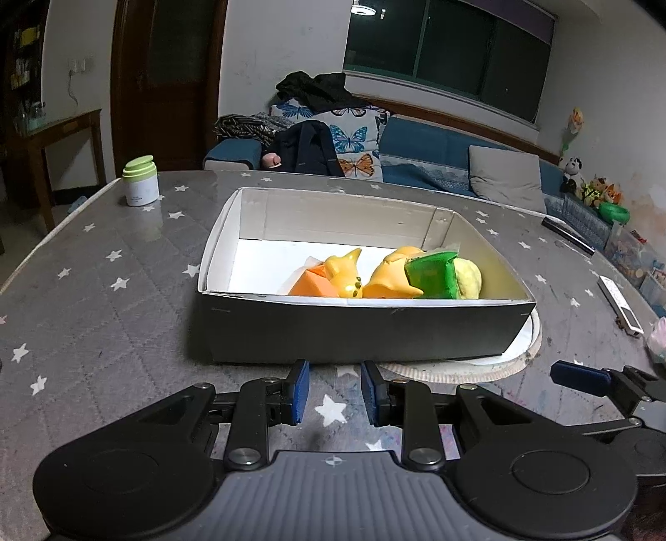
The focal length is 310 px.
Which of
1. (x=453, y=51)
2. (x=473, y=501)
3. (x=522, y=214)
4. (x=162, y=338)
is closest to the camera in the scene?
(x=473, y=501)

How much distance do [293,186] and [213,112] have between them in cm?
167.1

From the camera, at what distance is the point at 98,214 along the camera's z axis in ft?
1.331

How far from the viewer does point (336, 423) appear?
8.16 inches

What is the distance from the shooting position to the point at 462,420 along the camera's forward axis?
8.3 centimetres

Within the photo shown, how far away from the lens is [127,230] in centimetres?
37.3

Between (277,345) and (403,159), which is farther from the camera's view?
(403,159)

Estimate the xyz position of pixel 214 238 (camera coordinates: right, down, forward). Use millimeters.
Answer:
(-100, -44, 238)

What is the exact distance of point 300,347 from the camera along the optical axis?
0.741 ft

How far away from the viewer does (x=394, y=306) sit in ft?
0.679

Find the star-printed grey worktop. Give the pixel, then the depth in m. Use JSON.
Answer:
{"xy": [104, 291], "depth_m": 0.272}

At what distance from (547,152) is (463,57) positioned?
1.150 meters

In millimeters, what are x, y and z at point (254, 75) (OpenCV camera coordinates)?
(-512, -1376, 1561)

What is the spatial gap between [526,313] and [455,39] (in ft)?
9.649

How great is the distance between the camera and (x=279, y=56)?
1.499 metres

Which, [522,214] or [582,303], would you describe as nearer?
[582,303]

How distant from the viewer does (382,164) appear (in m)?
1.826

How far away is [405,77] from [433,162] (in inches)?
39.59
